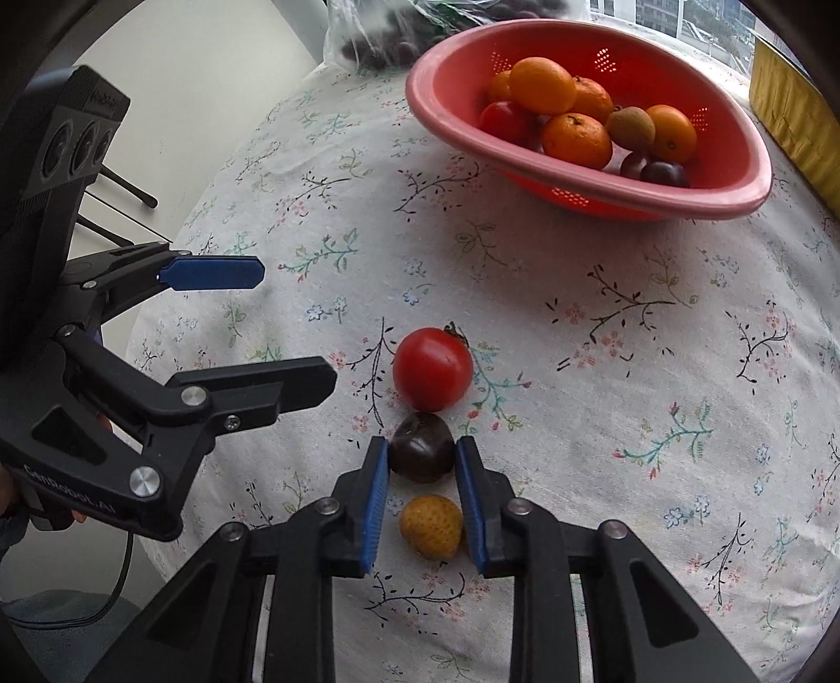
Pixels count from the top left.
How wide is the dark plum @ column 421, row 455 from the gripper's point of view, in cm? Around 2.4 cm across.
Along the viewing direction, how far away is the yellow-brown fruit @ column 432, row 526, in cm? Roughly 10.6 cm from the viewpoint.
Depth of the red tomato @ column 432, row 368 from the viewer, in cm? About 11.6 cm.
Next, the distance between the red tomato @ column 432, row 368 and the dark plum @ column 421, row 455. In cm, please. Somewhere around 3.1 cm.
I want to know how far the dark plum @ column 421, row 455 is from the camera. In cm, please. Looks like 11.1 cm.
